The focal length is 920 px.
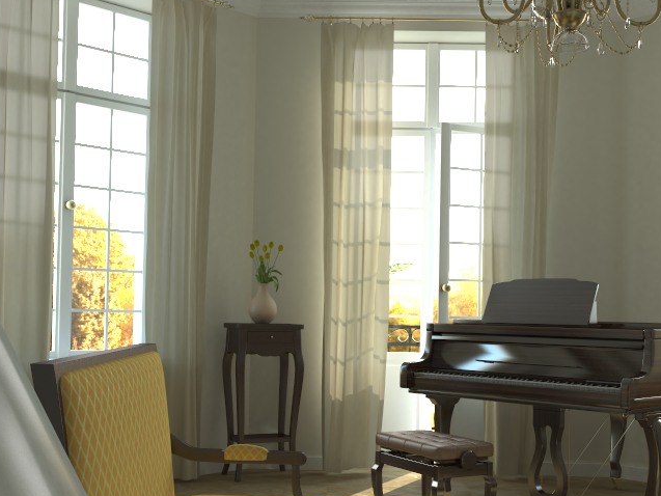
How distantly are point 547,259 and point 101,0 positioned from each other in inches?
150

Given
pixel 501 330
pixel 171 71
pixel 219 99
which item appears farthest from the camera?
pixel 219 99

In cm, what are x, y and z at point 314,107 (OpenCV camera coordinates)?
(-12, -109, 718)

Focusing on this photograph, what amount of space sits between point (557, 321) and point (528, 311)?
0.22 metres

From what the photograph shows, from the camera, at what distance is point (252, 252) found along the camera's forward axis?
6.79m

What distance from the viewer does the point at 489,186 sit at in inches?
275

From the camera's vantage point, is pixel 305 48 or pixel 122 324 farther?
pixel 305 48

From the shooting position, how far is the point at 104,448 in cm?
225

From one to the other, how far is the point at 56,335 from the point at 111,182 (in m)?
1.18

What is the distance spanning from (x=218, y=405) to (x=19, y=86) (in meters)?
2.69

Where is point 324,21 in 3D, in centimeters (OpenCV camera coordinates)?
(-5, -176, 723)

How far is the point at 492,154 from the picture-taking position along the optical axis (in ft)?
22.9

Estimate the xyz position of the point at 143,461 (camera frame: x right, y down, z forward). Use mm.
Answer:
(-557, 635, 2701)

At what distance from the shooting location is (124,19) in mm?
6731

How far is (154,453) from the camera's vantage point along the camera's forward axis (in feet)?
9.42

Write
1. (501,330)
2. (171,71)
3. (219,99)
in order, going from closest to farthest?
(501,330), (171,71), (219,99)

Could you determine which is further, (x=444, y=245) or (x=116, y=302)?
(x=444, y=245)

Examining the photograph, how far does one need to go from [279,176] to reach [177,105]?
1.06 meters

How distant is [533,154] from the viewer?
23.0 feet

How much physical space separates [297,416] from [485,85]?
2.85 m

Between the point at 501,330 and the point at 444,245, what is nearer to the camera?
the point at 501,330

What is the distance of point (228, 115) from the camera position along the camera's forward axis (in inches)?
275

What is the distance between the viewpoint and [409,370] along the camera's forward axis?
5675 millimetres
